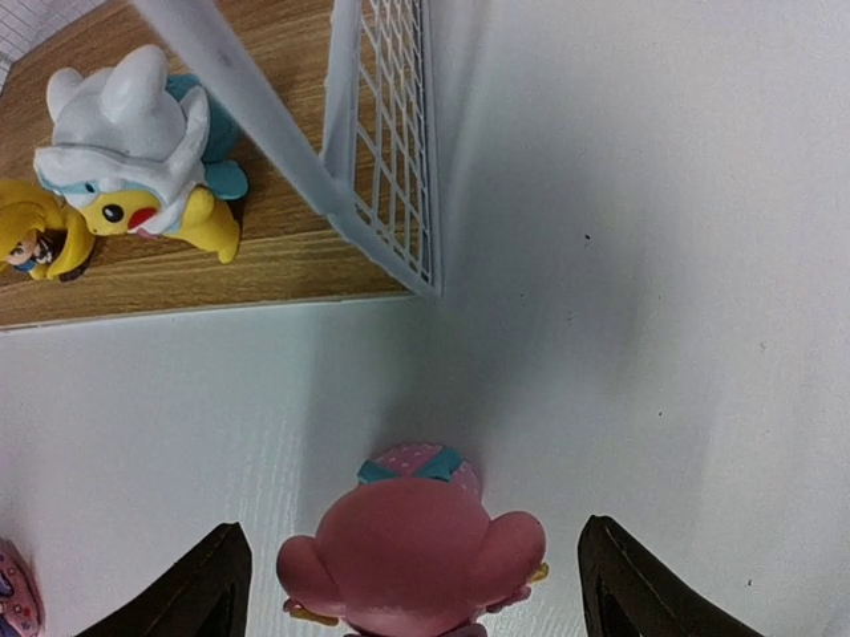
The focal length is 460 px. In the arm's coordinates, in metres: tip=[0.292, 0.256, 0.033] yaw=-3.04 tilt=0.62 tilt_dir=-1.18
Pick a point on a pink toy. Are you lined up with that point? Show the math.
Pink toy: at (412, 551)
Going straight down, the gripper lands at: (412, 551)
Gap right in the picture ≈ 0.004 m
Gap up in the picture ≈ 0.006 m
Picture right, in the arm's axes = (cos(yaw), sin(yaw)) = (cos(-3.04), sin(-3.04)) = (-0.995, -0.101)
Picture up, in the arm's axes = (-sin(yaw), cos(yaw)) = (0.101, -0.995)
Move = gap right × picture right + gap up × picture up = 0.004 × (-0.995, -0.101) + 0.006 × (0.101, -0.995) = (-0.003, -0.006) m
New position = tip + move = (0.292, 0.256) + (-0.003, -0.006) = (0.289, 0.250) m
Distance to move = √((-0.003)² + (-0.006)²) = 0.007 m
Lined up (within 0.02 m)? 0.007 < 0.02, so yes
